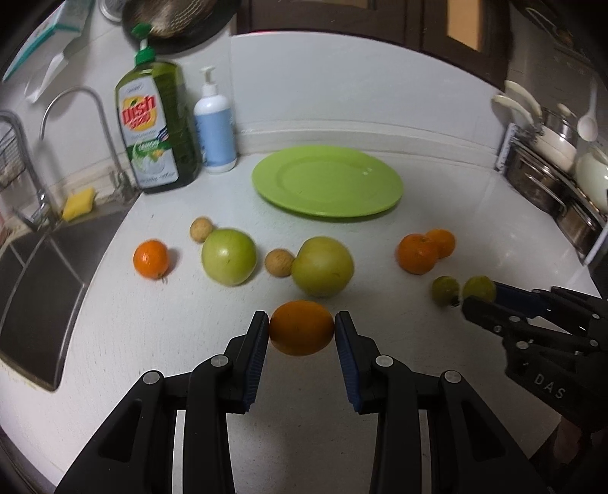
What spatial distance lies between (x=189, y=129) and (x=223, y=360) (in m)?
0.377

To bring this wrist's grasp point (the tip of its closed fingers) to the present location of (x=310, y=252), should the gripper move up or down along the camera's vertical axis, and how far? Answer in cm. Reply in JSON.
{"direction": "up", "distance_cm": 3.9}

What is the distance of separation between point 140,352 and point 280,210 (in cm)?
22.6

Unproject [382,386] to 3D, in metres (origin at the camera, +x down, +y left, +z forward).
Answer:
(0.044, -0.028, 0.067)

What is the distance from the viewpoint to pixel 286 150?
15.01 inches

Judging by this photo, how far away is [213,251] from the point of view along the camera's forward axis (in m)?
0.181

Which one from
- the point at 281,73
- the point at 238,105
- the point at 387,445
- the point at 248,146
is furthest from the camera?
the point at 248,146

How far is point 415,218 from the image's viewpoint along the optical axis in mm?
287

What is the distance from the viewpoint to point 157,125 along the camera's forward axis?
0.250 meters

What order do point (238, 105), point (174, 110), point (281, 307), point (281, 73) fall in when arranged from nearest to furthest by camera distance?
point (281, 307) → point (174, 110) → point (281, 73) → point (238, 105)

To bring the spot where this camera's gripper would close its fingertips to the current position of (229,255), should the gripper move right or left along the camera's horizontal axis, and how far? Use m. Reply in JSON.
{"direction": "left", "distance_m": 0.057}

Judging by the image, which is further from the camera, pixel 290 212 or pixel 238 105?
pixel 238 105

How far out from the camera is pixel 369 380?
7.0 cm

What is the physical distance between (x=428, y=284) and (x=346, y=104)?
376 millimetres

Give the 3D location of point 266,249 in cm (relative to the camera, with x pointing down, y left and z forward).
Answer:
(-0.9, 3.7, 24.2)

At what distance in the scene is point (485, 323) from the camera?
0.116 metres

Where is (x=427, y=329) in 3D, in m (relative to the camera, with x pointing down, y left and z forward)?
(0.063, -0.110, 0.177)

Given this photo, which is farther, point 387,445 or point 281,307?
point 281,307

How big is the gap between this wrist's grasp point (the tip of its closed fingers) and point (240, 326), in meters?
0.074

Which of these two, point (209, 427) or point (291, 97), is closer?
point (209, 427)

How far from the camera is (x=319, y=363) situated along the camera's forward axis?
0.161 meters

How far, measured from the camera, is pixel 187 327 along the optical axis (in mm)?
177

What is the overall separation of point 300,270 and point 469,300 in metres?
0.131

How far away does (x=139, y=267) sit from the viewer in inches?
7.36

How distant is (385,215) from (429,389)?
0.256 metres

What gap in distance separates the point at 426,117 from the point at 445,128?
69mm

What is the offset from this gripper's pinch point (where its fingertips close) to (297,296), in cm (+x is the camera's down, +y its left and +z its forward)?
(-0.1, 0.3, 7.2)
